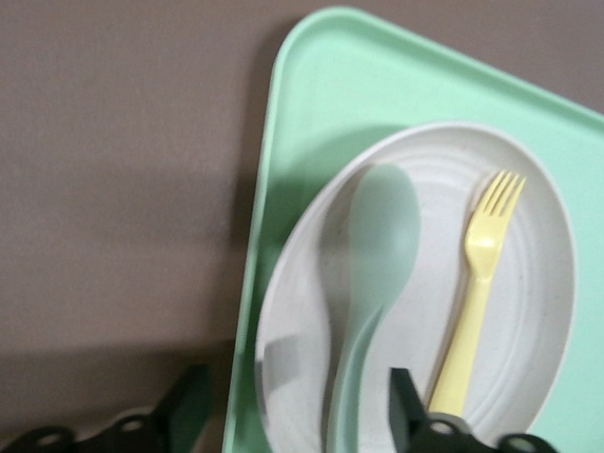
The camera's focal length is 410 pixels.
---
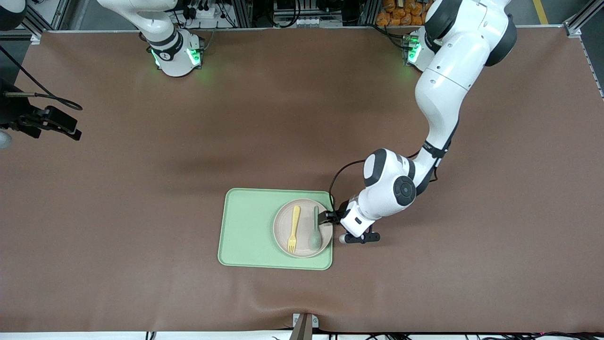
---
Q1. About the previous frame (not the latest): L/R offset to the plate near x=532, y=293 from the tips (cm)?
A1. right: 13.9

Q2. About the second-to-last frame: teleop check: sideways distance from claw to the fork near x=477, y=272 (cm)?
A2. right: 9.6

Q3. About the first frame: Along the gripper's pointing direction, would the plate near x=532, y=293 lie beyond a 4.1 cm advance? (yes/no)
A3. Yes.

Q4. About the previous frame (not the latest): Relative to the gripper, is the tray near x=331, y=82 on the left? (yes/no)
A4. No.

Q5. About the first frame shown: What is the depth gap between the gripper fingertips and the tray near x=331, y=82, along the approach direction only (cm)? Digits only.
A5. 2.8

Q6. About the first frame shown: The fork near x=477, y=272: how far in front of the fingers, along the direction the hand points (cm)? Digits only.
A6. 6.6

